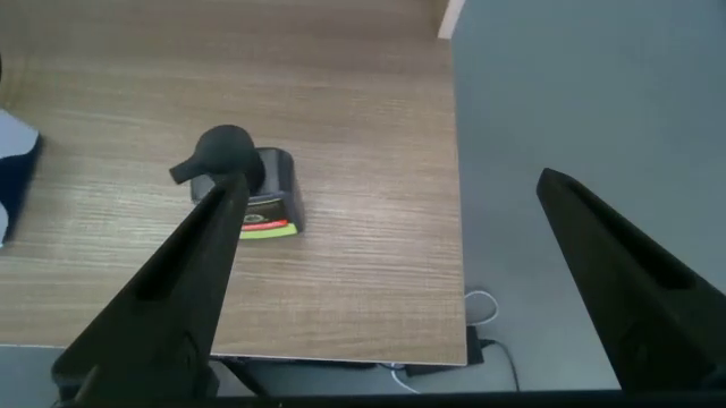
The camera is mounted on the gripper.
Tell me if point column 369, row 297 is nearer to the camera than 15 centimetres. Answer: Nope.
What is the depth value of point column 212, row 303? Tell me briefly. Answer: Roughly 9.2 centimetres.
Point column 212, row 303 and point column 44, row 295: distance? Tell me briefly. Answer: roughly 31.0 centimetres
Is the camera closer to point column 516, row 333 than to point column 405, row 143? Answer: Nope.
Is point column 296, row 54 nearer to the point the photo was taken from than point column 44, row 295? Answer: Nope.
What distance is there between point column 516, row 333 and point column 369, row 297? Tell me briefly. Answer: Just about 85.8 centimetres.
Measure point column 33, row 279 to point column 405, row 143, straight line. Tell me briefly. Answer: Estimated: 34.4 centimetres.
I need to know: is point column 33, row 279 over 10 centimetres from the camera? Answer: Yep.
